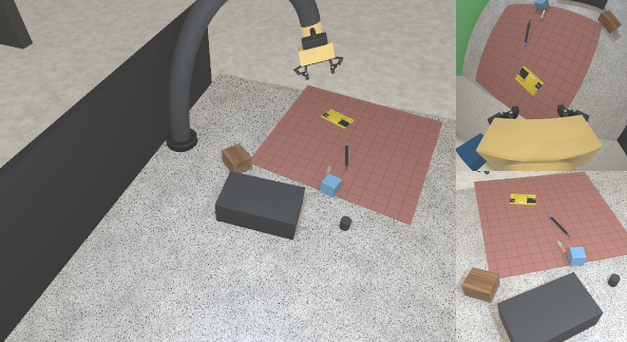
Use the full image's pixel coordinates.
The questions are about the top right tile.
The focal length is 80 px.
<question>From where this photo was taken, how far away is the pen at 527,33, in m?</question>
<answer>0.234m</answer>
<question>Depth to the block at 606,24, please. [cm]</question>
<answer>16.1cm</answer>
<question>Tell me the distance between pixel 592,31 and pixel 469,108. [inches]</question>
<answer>89.7in</answer>
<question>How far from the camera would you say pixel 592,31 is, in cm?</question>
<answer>19.2cm</answer>
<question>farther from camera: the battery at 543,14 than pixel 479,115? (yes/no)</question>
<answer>no</answer>
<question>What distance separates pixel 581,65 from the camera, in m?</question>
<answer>0.216m</answer>
